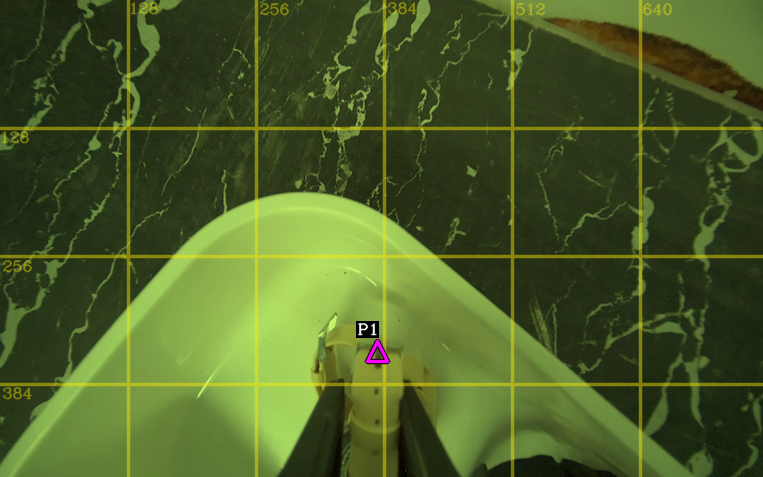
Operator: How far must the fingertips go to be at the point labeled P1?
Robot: 0.9 inches
